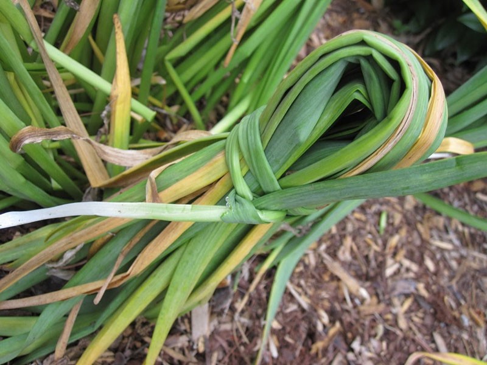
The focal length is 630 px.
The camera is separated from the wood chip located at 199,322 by 65.0 cm.
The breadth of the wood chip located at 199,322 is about 1.8 cm.
